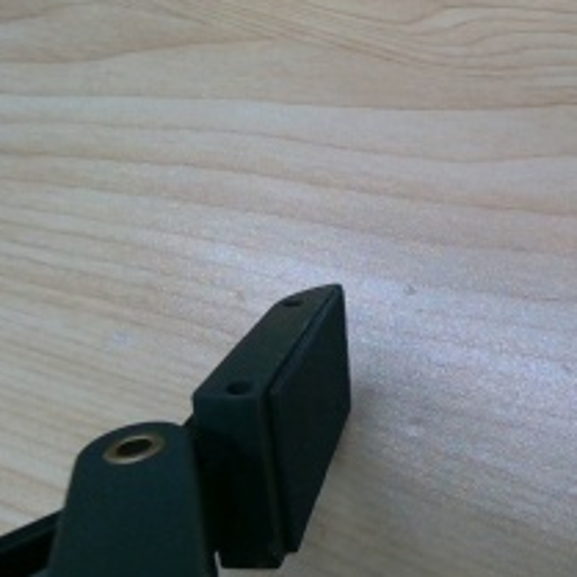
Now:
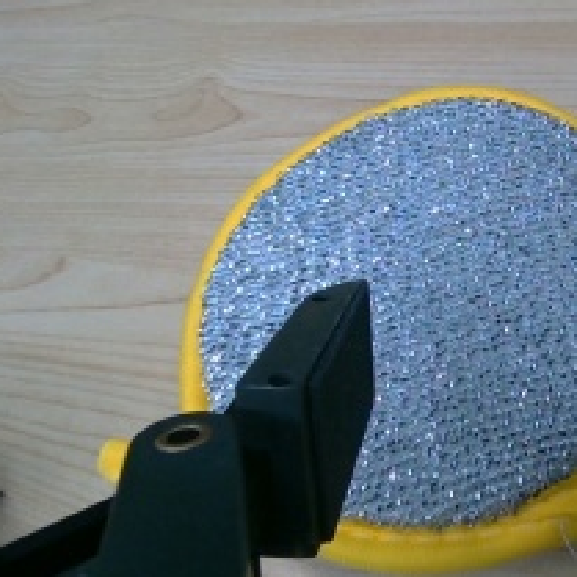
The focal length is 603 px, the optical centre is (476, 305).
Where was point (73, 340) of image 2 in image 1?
out of view
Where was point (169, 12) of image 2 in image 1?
out of view
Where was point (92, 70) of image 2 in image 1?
out of view
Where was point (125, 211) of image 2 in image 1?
out of view
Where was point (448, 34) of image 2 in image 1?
out of view
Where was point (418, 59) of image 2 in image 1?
out of view
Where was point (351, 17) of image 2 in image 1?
out of view
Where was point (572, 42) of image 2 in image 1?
out of view
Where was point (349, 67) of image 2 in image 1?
out of view
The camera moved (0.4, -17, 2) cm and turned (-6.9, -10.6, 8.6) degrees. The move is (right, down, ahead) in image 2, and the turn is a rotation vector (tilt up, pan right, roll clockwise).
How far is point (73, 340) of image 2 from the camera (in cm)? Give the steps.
In image 1: out of view, so can't triangulate
Depth by eye: about 18.7 cm
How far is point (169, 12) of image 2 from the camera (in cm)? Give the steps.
In image 1: out of view, so can't triangulate
Depth by eye: about 23.7 cm
